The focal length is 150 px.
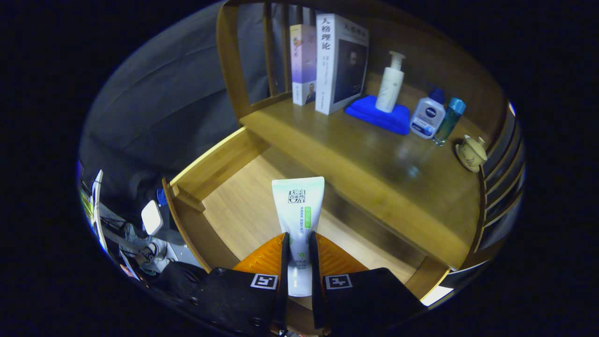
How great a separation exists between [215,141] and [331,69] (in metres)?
0.838

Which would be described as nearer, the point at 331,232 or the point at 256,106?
the point at 331,232

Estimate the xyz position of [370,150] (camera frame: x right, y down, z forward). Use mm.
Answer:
(109, -46, 230)

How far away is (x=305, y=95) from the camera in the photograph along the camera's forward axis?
0.300 meters

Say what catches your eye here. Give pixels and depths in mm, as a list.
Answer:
- open drawer [233,206]: 300 mm
- countertop [356,155]: 223 mm

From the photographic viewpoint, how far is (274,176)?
34.5cm

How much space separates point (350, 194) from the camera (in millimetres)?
184

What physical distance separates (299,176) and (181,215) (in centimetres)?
26.5

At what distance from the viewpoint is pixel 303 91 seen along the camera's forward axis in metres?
0.289

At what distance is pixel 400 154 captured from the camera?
22.2 cm

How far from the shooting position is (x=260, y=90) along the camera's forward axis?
683mm

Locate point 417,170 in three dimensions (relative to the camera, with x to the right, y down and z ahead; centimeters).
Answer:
(18.8, -0.9, 20.1)

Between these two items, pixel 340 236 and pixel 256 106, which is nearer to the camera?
pixel 340 236

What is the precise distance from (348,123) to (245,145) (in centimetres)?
23.0

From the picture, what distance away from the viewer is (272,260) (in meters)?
0.088

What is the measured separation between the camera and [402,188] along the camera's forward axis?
0.598 feet

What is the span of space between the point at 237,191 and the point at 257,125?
0.560 feet

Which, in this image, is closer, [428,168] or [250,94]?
[428,168]
